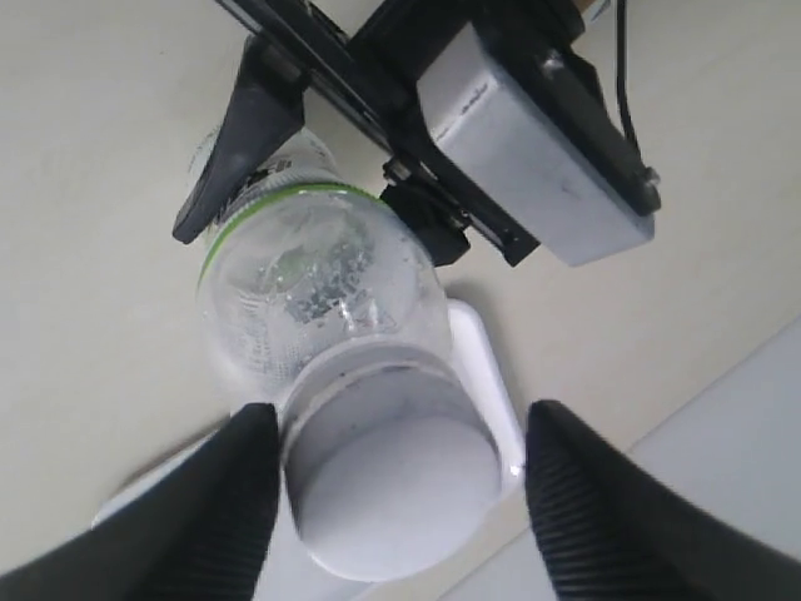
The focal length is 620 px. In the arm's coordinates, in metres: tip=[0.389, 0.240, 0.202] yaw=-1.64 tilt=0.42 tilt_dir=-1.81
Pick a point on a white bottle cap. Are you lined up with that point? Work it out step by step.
White bottle cap: at (387, 496)
Where the gripper would land: (407, 448)
Error right in the image: about -0.008 m
Error up in the image: about -0.003 m
Image right, in the arm's axes = (cos(yaw), sin(yaw)) = (cos(-1.64), sin(-1.64)) = (-0.069, -0.998)
Image up, in the arm's axes = (-sin(yaw), cos(yaw)) = (0.998, -0.069)
Move = error right * image right + error up * image up = -0.008 * (-0.069, -0.998) + (-0.003) * (0.998, -0.069) = (-0.002, 0.008) m
Goal = tip + move = (0.389, 0.240) + (-0.002, 0.008) = (0.387, 0.248) m
Distance to move = sqrt((-0.002)^2 + 0.008^2) = 0.008 m
Lined up (within 0.02 m)? 0.008 < 0.02, so yes
